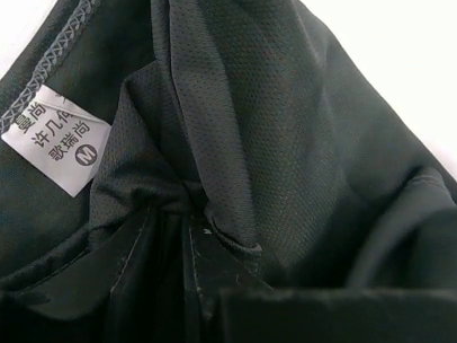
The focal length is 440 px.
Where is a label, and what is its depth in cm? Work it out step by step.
Location: (55, 134)
Opposite edges: (26, 109), (98, 166)
Size in the image = √((98 − 26)² + (166 − 109)²) = 92 px
Physical size ≈ 2.7 cm
Distance = focal length × physical size / size in the image = 440 × 2.7 / 92 = 12.9 cm
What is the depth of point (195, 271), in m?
0.090
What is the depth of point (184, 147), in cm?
14.0
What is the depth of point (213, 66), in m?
0.124
